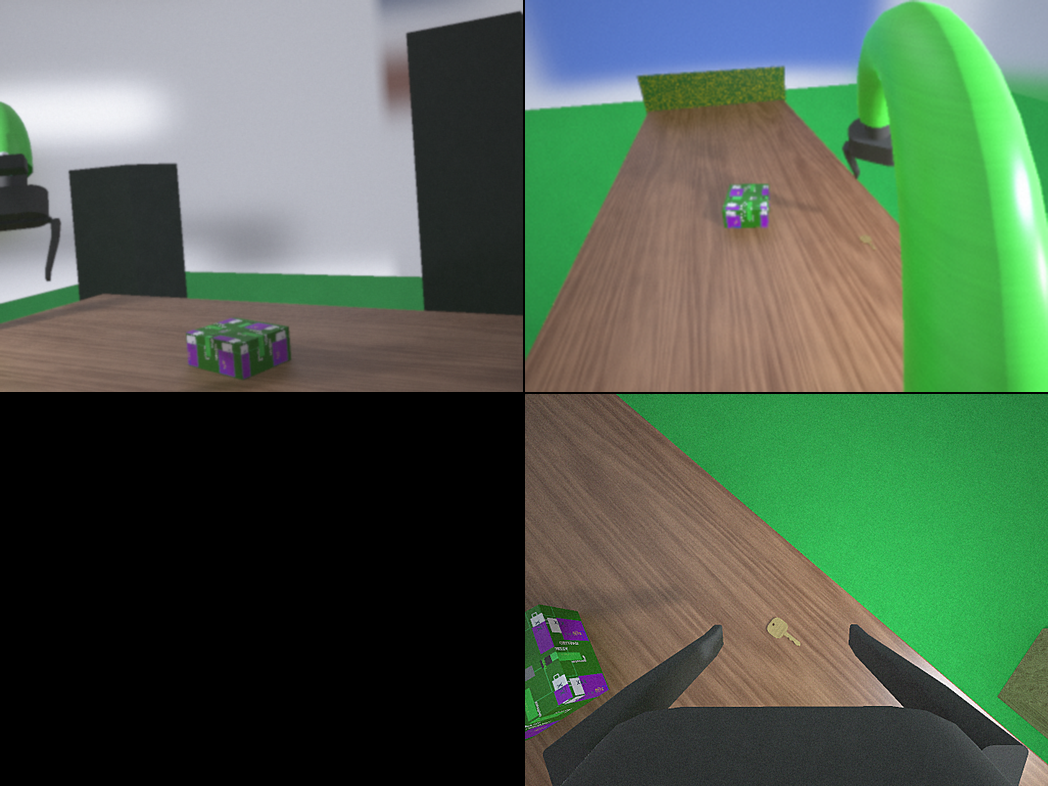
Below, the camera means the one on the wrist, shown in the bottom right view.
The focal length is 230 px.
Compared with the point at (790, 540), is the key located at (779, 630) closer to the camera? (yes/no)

yes

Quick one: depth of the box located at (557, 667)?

It's about 27.8 cm away.

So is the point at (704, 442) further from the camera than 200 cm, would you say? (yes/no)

no

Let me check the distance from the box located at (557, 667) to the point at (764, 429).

The distance is about 150.3 cm.

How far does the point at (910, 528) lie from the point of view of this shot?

Somewhere near 116.3 cm.

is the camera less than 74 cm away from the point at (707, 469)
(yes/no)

no

